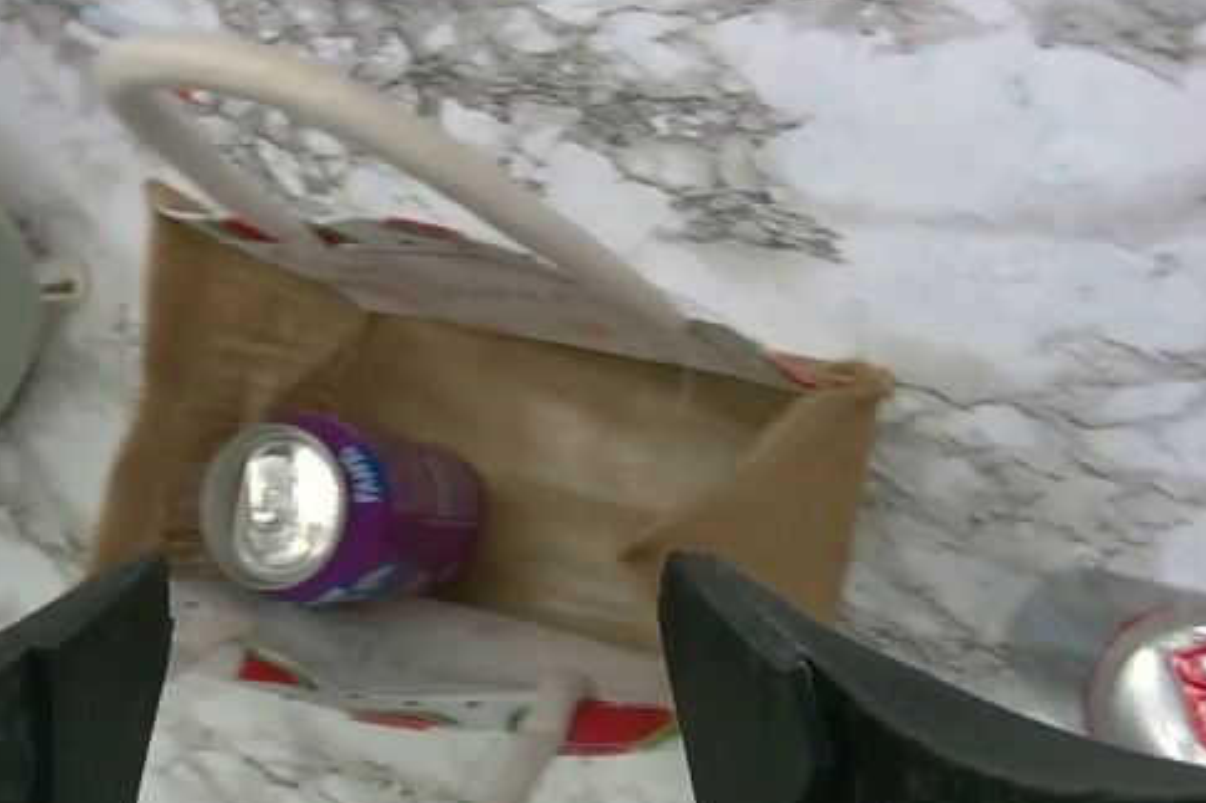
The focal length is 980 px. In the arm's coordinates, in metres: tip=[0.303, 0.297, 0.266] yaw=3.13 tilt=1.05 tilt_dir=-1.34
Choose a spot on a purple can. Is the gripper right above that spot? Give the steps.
Purple can: pixel (322, 510)
Spot straight below the gripper: (688, 562)
Offset right in the picture ≈ -0.096 m
Offset up in the picture ≈ 0.018 m
Picture right, in the arm's axes = (cos(yaw), sin(yaw)) = (cos(3.13), sin(3.13)) = (-1.000, 0.012)
Picture up, in the arm's axes = (-sin(yaw), cos(yaw)) = (-0.012, -1.000)
Move = offset right * picture right + offset up * picture up = -0.096 * (-1.000, 0.012) + 0.018 * (-0.012, -1.000) = (0.096, -0.019) m
Target = tip + move = (0.303, 0.297) + (0.096, -0.019) = (0.399, 0.278) m
Distance to move = sqrt(0.096^2 + (-0.019)^2) = 0.098 m
Lined up (within 0.02 m)? 0.098 >= 0.02, so no
